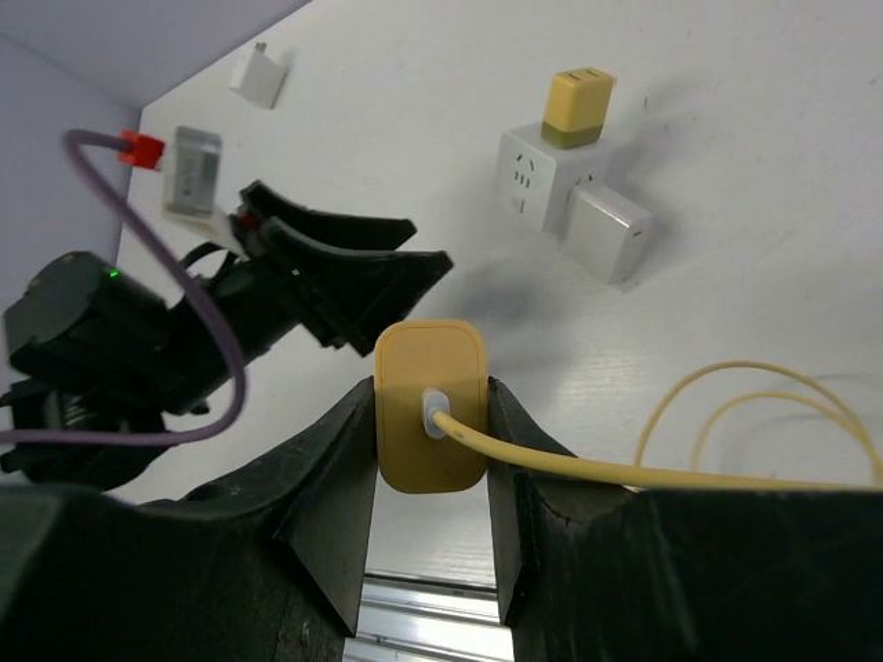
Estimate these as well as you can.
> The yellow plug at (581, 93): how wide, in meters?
It's about 0.040 meters across.
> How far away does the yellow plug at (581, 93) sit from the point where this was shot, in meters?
Approximately 0.352 meters.
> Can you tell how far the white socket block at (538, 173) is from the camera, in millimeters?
About 383 millimeters.
